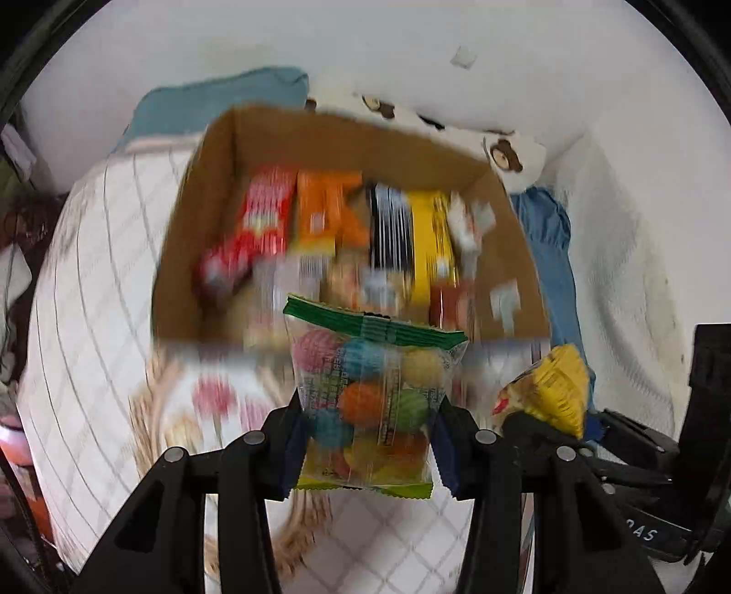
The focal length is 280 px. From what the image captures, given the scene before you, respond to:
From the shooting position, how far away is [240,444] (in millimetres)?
71

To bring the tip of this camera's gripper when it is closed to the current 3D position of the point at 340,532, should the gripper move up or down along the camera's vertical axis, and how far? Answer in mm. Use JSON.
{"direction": "down", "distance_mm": 213}

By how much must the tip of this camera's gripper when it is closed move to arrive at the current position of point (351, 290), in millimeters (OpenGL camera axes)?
(-14, 53, -148)

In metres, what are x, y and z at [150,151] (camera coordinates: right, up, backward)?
(-0.324, 0.236, -0.278)

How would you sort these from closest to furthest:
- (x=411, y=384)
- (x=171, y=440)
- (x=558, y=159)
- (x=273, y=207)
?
(x=411, y=384) < (x=171, y=440) < (x=273, y=207) < (x=558, y=159)

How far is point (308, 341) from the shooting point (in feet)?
0.310

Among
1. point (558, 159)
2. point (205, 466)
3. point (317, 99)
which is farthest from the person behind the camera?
point (558, 159)

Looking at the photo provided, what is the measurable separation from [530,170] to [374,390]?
49.92 inches

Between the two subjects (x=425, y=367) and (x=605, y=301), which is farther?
(x=605, y=301)

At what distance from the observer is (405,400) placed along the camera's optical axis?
9.1 centimetres

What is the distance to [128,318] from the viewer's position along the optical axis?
0.738ft

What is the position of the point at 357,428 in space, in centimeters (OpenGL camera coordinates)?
(-0.3, -4.1, -9.0)

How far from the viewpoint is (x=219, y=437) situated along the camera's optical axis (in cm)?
23.1

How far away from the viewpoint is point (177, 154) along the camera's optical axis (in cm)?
29.1

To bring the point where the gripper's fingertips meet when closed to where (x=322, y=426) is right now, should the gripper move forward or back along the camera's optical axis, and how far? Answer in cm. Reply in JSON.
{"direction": "back", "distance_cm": 3.9}

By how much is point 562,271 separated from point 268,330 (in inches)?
47.42

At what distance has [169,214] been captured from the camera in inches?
10.57

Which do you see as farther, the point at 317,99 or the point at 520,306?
the point at 317,99

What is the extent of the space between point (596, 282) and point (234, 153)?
1304 millimetres

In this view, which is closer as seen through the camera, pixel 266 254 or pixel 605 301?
pixel 266 254

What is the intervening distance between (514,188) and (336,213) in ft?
3.357

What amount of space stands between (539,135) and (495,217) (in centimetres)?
111.4

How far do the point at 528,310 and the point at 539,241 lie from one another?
927 millimetres

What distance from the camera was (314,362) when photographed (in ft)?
0.304

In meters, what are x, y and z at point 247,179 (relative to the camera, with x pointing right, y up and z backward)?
(-0.147, 0.161, -0.302)

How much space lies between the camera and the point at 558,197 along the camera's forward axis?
1048mm

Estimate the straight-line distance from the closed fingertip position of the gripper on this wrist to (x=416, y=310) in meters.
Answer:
0.194
